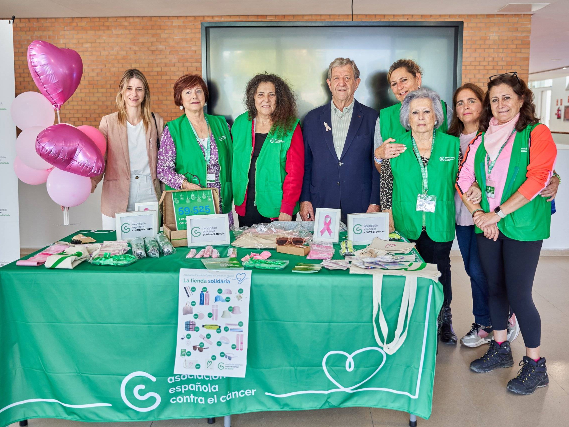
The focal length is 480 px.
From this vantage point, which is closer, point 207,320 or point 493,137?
point 207,320

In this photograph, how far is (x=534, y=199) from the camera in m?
2.39

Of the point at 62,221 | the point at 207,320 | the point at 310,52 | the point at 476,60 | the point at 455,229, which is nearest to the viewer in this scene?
the point at 207,320

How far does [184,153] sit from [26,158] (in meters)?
1.12

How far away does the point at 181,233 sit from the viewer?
2.46 m

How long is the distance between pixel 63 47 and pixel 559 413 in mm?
7416

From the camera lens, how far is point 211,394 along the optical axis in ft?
7.00

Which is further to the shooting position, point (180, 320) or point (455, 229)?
point (455, 229)

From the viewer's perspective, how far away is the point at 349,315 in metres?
2.07

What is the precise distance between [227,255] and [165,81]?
17.1 ft

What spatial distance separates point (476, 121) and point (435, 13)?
4256 millimetres

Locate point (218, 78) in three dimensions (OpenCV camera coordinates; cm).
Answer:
(-54, -110, 391)

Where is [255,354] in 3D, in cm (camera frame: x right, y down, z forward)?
(-13, 62, 212)

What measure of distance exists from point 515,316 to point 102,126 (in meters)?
2.98

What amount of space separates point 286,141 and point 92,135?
1.21 m

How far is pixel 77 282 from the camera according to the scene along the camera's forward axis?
6.84ft

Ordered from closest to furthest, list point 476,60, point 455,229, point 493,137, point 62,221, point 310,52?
point 493,137 < point 455,229 < point 310,52 < point 62,221 < point 476,60

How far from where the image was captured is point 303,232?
2.65 m

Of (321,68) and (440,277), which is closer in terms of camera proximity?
(440,277)

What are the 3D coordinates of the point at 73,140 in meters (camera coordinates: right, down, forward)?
(-1.19, -0.41, 2.71)

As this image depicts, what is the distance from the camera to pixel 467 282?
4.53m

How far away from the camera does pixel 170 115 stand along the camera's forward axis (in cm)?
706

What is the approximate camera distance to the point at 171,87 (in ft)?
22.8
